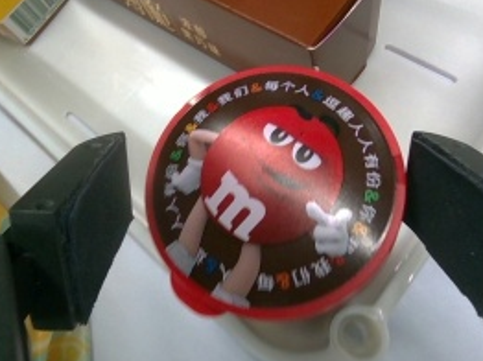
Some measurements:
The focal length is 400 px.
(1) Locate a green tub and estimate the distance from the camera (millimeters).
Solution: I can't spot any green tub.
